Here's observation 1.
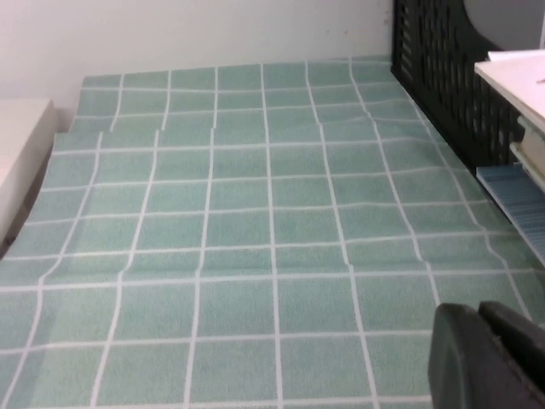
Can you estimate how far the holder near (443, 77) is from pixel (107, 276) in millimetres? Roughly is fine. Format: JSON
{"result_mm": 326}

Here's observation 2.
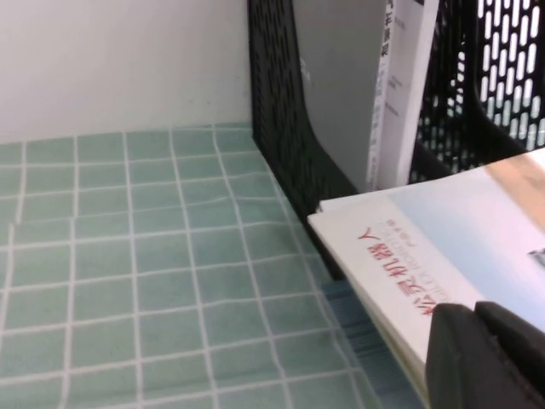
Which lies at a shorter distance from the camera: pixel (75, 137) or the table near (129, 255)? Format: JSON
{"result": "table near (129, 255)"}

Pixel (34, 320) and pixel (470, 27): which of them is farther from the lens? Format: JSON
{"result": "pixel (470, 27)"}

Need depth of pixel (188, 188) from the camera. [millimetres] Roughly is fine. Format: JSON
{"result_mm": 540}

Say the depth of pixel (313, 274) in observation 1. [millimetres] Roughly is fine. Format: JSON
{"result_mm": 341}

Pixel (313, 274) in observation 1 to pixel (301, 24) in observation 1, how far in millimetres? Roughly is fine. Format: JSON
{"result_mm": 344}

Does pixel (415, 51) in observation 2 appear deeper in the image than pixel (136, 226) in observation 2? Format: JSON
{"result": false}

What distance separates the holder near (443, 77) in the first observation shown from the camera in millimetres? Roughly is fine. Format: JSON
{"result_mm": 461}

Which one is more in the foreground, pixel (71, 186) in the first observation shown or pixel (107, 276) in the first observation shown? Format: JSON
{"result": "pixel (107, 276) in the first observation shown"}

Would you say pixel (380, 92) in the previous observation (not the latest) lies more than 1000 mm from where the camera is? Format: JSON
{"result": false}

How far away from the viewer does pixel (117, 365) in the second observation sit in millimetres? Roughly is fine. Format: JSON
{"result_mm": 376}

